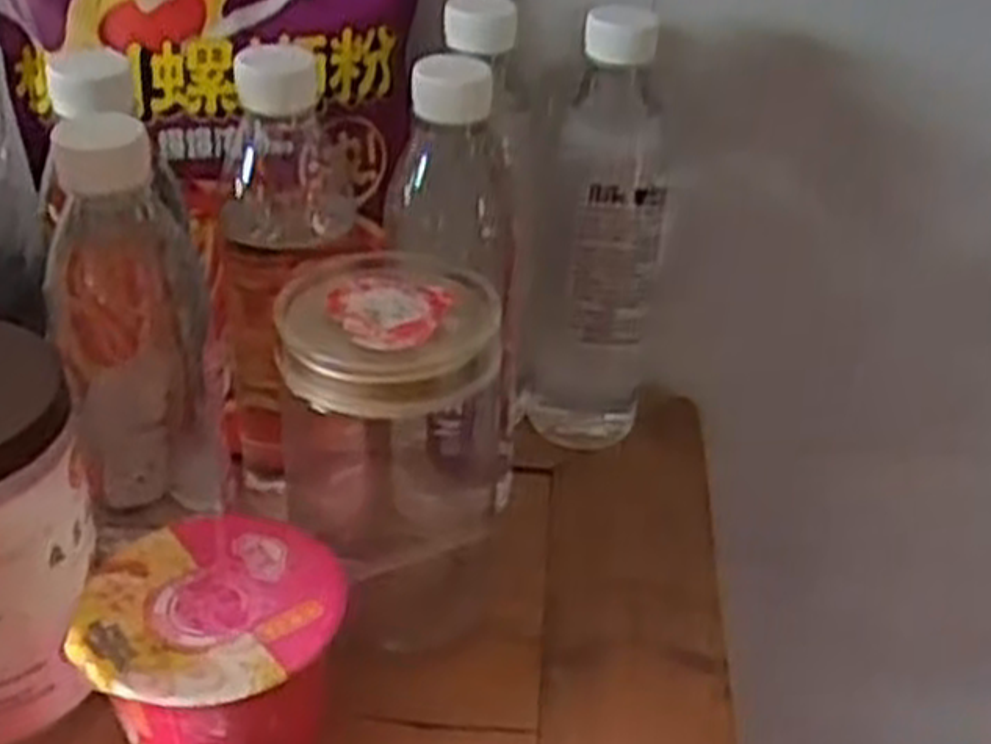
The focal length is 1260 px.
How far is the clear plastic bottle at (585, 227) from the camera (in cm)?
62.4
